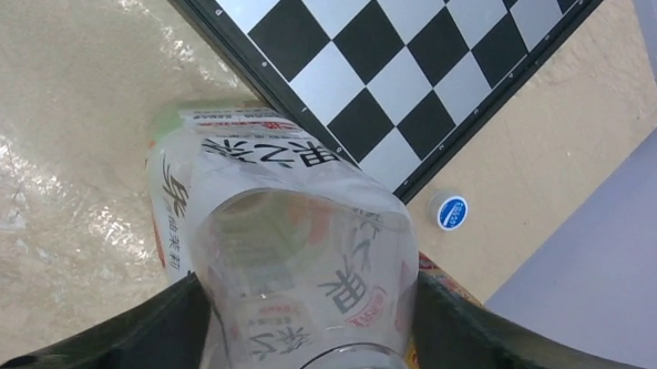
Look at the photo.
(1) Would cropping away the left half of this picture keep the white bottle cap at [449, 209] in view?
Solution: Yes
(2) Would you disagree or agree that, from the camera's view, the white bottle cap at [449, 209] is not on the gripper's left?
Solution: Agree
